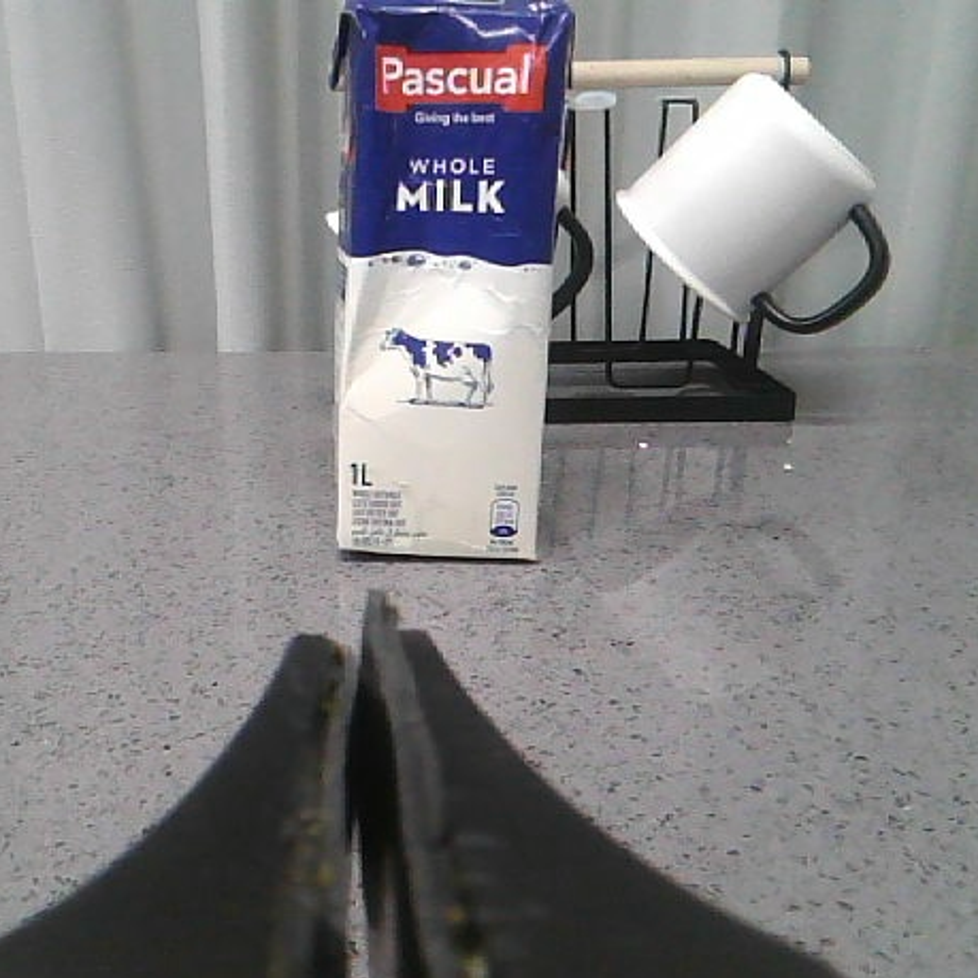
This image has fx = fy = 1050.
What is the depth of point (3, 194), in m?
0.693
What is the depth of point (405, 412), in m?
0.369
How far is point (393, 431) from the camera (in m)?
0.372
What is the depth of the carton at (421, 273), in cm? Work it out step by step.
Physical size: about 7.1 cm
Edges: (341, 268), (551, 282)
Size in the image = sqrt((551 - 341)^2 + (282 - 268)^2) = 210 px
Distance from the camera = focal length * physical size / size in the image = 1050 * 7.1 / 210 = 35.5 cm
